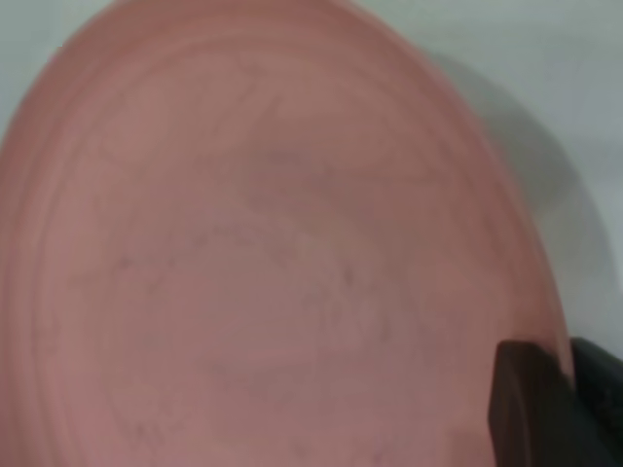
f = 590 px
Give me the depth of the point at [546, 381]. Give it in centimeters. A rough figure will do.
Roughly 11 centimeters.
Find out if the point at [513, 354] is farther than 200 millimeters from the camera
no
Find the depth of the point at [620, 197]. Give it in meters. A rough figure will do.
That's 0.16 meters.
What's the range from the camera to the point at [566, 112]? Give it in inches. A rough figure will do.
About 7 inches from the camera.
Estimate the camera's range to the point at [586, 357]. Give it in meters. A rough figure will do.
Its depth is about 0.12 meters.
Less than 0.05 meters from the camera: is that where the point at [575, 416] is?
no
